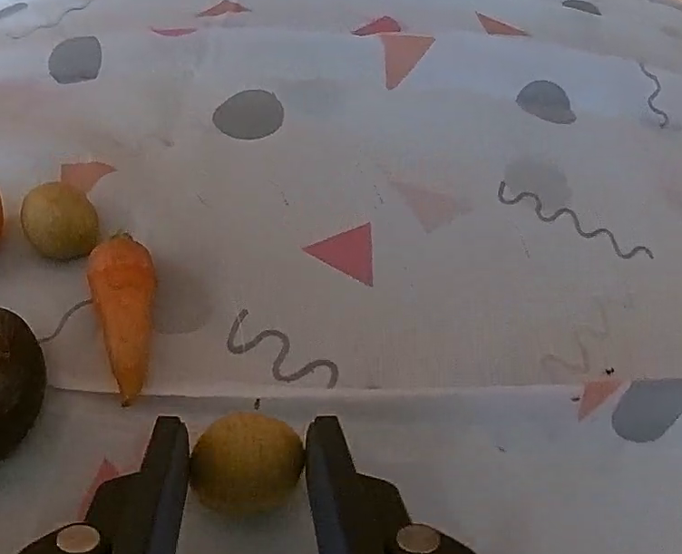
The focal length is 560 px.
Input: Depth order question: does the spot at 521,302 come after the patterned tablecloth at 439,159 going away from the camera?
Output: No
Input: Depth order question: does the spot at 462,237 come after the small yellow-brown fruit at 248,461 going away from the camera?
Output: Yes
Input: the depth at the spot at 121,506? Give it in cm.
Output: 8.3
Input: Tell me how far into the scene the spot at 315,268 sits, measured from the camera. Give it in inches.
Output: 7.1
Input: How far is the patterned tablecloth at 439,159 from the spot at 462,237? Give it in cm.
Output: 4.2
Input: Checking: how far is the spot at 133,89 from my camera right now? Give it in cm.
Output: 23.8
